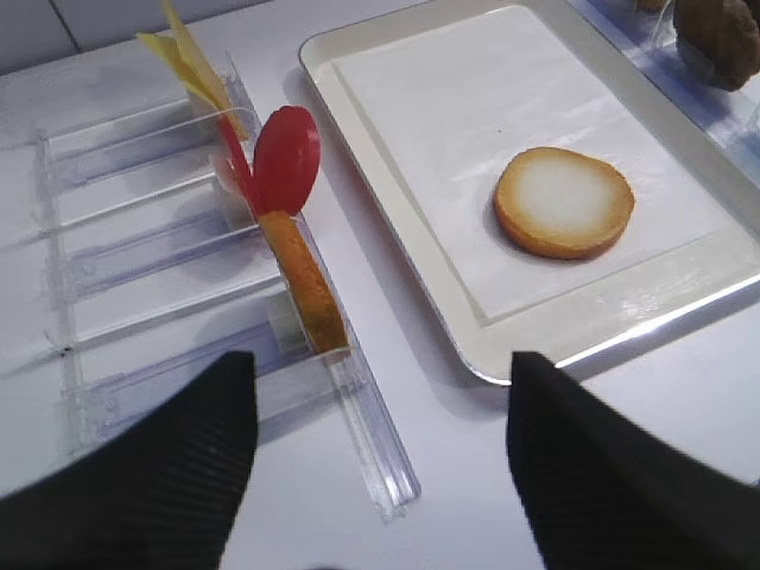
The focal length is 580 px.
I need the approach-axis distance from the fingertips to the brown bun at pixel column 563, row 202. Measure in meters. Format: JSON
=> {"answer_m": 0.307}
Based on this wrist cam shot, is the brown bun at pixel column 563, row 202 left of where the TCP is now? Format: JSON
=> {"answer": false}
